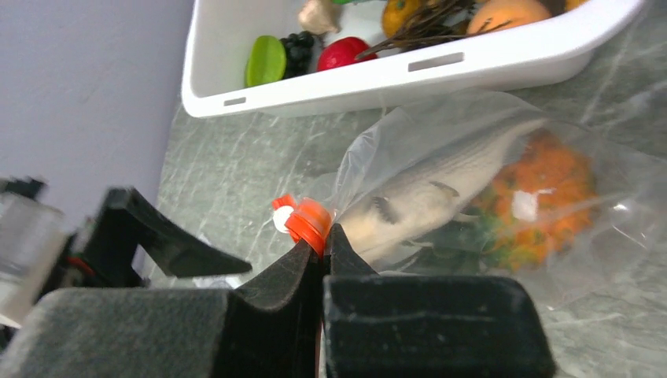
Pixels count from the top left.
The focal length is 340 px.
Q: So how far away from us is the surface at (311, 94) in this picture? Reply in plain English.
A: Approximately 28.3 cm.
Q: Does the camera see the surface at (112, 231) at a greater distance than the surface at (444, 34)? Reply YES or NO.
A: NO
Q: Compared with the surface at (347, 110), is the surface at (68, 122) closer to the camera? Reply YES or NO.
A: NO
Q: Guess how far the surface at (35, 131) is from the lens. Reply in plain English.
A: About 56.3 cm.
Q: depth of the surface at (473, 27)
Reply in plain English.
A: I'd estimate 28.3 cm.
